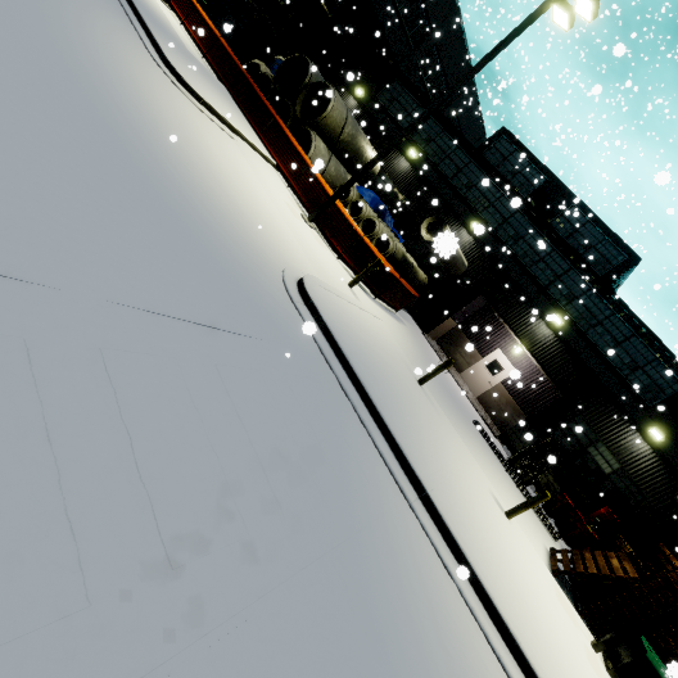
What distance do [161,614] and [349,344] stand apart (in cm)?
649

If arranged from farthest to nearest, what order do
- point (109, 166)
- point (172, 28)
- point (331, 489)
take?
point (172, 28) > point (109, 166) > point (331, 489)

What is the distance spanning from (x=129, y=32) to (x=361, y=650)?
14864 millimetres

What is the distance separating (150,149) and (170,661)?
7.53 metres

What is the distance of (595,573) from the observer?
1058 cm

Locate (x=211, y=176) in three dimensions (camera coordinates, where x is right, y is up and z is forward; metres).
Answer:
(-2.85, 3.61, 9.16)

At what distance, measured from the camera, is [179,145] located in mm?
8687

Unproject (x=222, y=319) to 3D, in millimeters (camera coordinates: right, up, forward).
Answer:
(-1565, 265, 5507)

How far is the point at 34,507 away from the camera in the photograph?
235 centimetres

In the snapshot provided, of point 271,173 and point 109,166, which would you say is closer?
point 109,166

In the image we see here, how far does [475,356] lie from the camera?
876 inches

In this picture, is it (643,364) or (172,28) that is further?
(643,364)

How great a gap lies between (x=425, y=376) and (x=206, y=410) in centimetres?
864

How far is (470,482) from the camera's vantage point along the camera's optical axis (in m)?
9.67

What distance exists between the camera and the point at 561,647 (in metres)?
7.53

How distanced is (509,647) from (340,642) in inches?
159

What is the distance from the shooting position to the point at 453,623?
17.8ft

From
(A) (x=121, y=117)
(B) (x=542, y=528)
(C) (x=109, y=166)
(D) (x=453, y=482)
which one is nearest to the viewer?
(C) (x=109, y=166)

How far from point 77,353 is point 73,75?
19.4 ft

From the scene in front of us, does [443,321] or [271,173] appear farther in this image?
[443,321]

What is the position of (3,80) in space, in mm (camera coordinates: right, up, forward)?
(-3971, 3055, 4846)

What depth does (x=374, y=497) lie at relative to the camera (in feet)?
19.1

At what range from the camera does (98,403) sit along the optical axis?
3.12 meters
